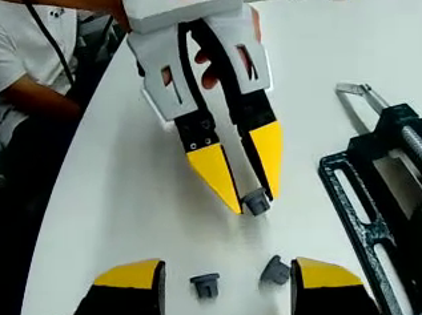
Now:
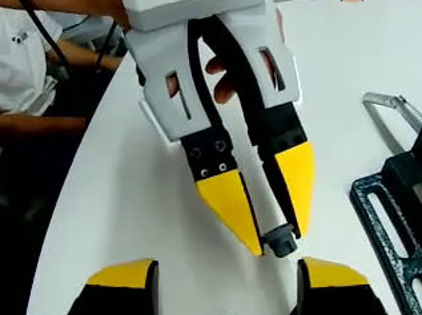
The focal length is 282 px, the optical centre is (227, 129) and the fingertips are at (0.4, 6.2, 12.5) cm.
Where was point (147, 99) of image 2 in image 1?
[146, 87]
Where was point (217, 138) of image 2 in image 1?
[203, 119]
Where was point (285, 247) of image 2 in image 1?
[260, 206]
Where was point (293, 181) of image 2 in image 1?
[265, 153]
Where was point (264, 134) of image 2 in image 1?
[241, 115]
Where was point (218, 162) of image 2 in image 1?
[204, 137]
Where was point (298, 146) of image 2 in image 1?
[269, 125]
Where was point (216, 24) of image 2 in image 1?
[201, 25]
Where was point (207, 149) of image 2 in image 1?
[194, 127]
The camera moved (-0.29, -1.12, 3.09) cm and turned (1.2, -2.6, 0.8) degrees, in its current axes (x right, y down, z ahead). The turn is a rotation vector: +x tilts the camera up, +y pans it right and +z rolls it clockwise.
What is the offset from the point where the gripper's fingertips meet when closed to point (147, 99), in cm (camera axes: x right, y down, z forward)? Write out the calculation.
Match in image 1: (146, 87)
Lens distortion: too large to triangulate
Estimated depth ≈ 13.4 cm
Right of the camera = (x - centre x) · depth / focal length = (147 - 227) · 13.4 / 282 = -3.8 cm
Down from the camera = (y - centre y) · depth / focal length = (99 - 129) · 13.4 / 282 = -1.4 cm
From the fingertips = (right, down, depth) - fingertips = (-3.8, -1.4, 13.4) - (0.4, 6.2, 12.5) = (-4.2, -7.6, 0.9) cm
Between the fingers? no
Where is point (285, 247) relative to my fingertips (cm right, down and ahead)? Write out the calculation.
Match in image 1: (260, 206)
Lens distortion: too large to triangulate
Estimated depth ≈ 13.1 cm
Right of the camera ≈ 3.0 cm
Down from the camera ≈ 6.0 cm
From the fingertips = (right, down, depth) - fingertips = (3.0, 6.0, 13.1) - (0.4, 6.2, 12.5) = (2.6, -0.2, 0.6) cm
Between the fingers? maybe
